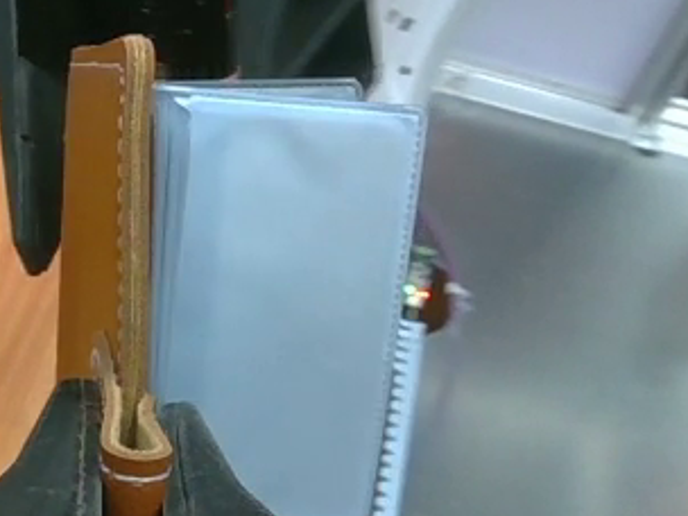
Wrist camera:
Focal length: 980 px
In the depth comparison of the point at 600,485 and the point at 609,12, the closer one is the point at 600,485.
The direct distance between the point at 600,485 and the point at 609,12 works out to 43.0 cm.
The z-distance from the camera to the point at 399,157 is 13.2 cm.
